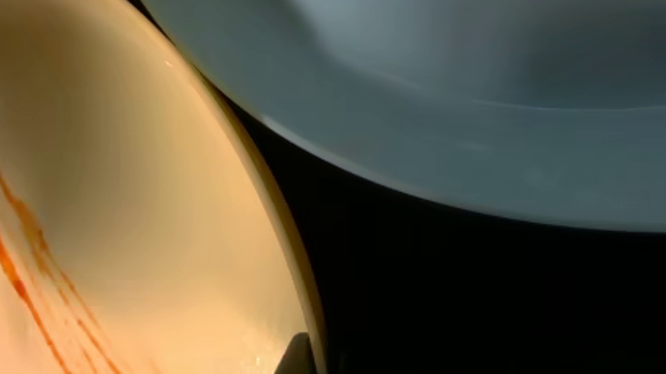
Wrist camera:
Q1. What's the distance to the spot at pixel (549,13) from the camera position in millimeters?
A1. ~83 mm.

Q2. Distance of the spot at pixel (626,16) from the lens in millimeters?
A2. ~79 mm.

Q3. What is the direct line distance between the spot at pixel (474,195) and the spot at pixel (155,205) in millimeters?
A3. ~66 mm.

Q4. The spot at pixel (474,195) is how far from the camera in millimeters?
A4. ~80 mm.

